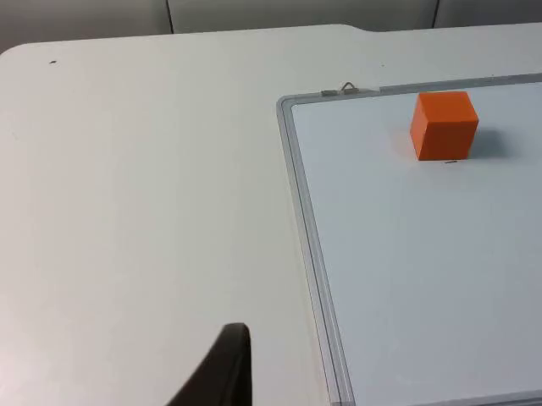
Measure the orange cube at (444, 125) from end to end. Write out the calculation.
Actual size ≈ 6.7 cm
Edges: (444, 92), (444, 159)
Size in the image = 159 − 92 = 67 px
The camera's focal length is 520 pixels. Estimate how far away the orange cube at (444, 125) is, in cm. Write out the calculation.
Depth = focal length × actual size / size in the image = 520 × 6.7 / 67 = 52.0 cm
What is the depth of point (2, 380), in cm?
40.1
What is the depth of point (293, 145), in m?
0.571
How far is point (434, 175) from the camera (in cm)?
53.1
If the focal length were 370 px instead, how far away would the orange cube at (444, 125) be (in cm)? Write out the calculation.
Depth = focal length × actual size / size in the image = 370 × 6.7 / 67 = 37.0 cm
